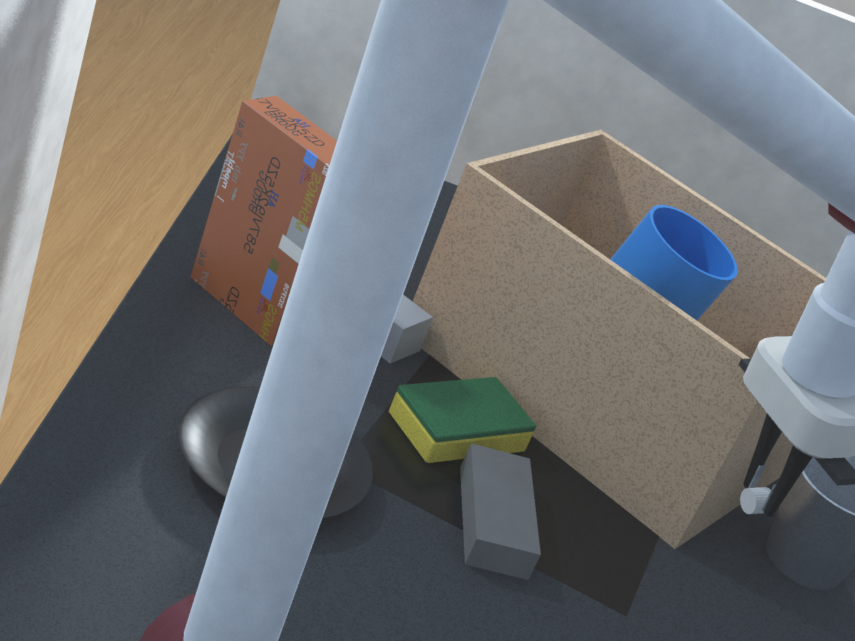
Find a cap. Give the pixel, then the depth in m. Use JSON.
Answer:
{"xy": [754, 499], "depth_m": 1.035}

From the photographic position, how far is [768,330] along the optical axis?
1293 millimetres

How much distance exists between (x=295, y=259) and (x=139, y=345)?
13.7 cm

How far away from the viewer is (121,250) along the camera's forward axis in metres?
2.66

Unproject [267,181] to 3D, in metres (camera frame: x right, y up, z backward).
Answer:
(-0.124, 0.108, -1.175)

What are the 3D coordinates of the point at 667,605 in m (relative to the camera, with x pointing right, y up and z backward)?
(0.176, -0.209, -1.109)

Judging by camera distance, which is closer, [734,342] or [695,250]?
[695,250]

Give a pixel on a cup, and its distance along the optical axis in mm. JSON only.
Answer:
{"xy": [815, 530], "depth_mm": 1153}

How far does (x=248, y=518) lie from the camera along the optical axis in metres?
0.68

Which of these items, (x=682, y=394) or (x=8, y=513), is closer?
(x=8, y=513)

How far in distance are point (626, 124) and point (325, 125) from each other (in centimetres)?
32.2

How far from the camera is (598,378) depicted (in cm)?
117.8

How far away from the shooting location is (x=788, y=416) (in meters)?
0.97

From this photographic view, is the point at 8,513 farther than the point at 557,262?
No

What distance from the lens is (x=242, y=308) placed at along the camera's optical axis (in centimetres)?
122.6

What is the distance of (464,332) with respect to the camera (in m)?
1.25

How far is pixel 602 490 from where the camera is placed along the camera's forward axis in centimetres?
120.0

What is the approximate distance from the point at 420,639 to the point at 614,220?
1.663 feet

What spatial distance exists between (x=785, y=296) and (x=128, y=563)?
60.8 cm
